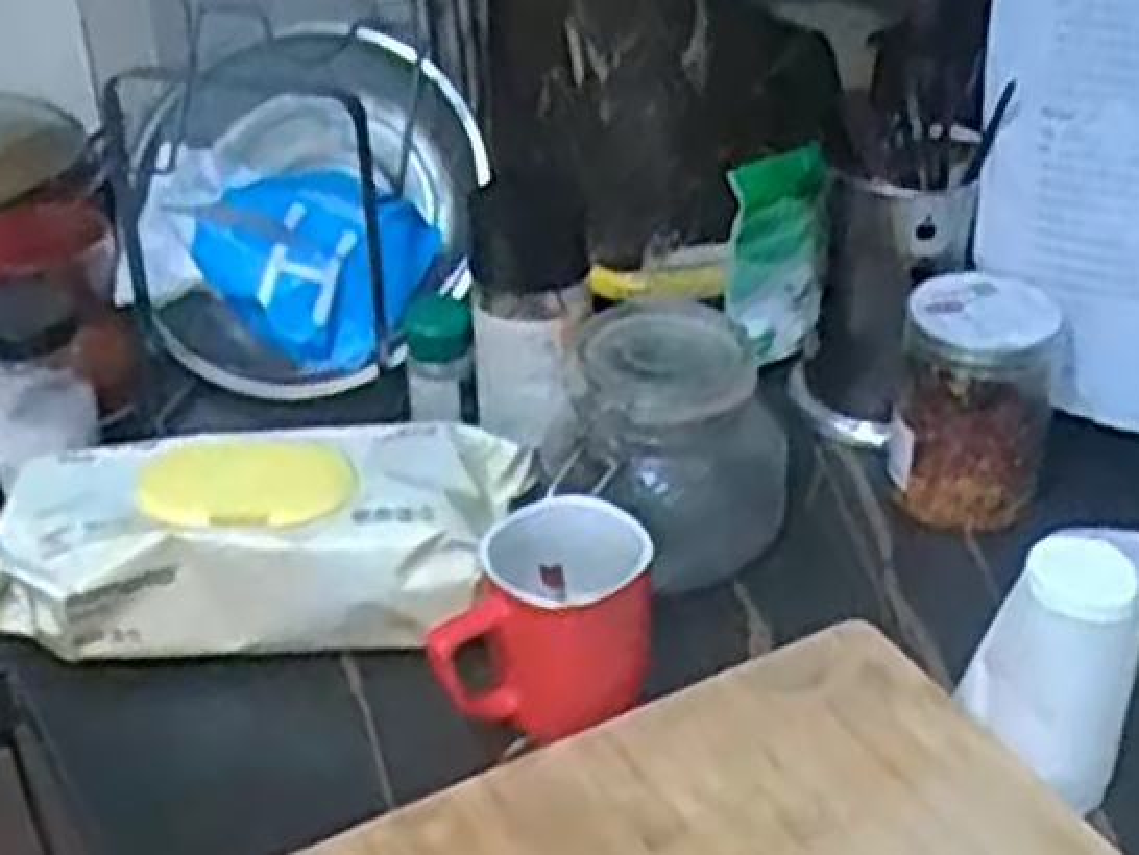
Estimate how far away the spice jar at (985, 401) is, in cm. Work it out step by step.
Edge pixels: (994, 274), (960, 531)
True size ≈ 13.9 cm
Size in the image = sqrt((994 - 960)^2 + (531 - 274)^2) = 259 px
Focal length ≈ 1610 px
Distance = focal length * true size / size in the image = 1610 * 13.9 / 259 = 86.4 cm
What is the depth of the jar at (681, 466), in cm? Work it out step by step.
Edge pixels: (664, 300), (664, 595)
True size ≈ 15.0 cm
Size in the image = 595 - 300 = 295 px
Distance = focal length * true size / size in the image = 1610 * 15.0 / 295 = 81.9 cm
